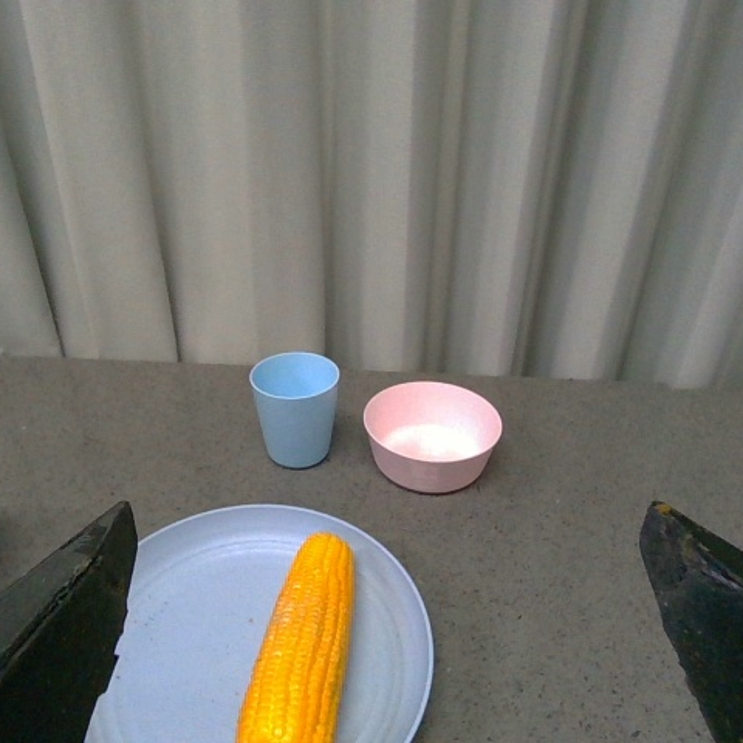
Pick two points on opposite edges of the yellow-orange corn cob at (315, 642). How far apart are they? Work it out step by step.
Real size: about 4.8 cm
Edges: (265, 634), (347, 648)
Size in pixels = sqrt((347 - 265)^2 + (648 - 634)^2) = 83 px
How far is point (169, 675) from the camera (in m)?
0.37
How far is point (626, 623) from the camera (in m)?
0.41
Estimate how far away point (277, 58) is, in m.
0.55
